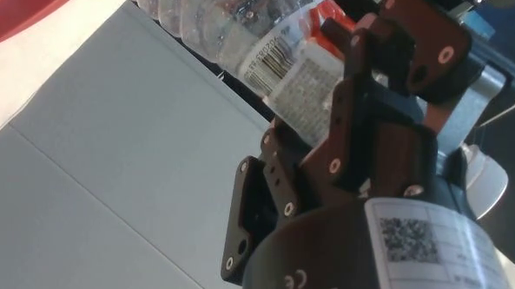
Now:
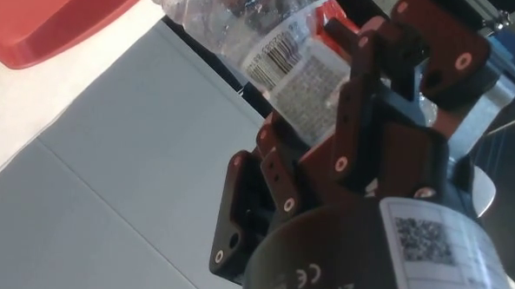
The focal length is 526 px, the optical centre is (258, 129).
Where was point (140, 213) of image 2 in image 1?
[124, 200]
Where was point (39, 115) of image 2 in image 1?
[6, 101]
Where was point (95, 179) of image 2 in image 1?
[77, 168]
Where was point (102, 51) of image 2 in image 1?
[67, 33]
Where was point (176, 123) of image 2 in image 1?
[157, 109]
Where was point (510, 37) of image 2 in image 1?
[490, 11]
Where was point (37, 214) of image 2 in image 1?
[20, 206]
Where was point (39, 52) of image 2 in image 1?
out of view
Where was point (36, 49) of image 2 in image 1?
out of view
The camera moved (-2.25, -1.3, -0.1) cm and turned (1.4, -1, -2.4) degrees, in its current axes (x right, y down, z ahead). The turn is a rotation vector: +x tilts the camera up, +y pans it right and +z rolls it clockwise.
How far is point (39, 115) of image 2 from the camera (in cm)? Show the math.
Same point in image 1: (6, 101)
Lens distortion: small
Without the rotation = (6, 101) rotated by (-1.4, 1, 2.4) degrees = (19, 104)
Parallax in x = 19 - 39 = -20 px
Pixels from centre = 19 - 258 = -239 px
Depth = (focal length * move right - pixels from centre * move ahead) / parallax = (526 * (-2.25) - (-239) * (-0.1)) / (-20) = (-1183.5 - 23.9) / (-20) = -1207.4 / (-20) = 60.4 cm
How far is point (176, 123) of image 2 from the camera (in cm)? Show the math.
Same point in image 1: (157, 109)
Lens distortion: small
Without the rotation = (157, 109) rotated by (-1.4, 1, 2.4) degrees = (167, 118)
Parallax in x = 167 - 176 = -9 px, too small to triangulate
Depth by eye: about 128.6 cm
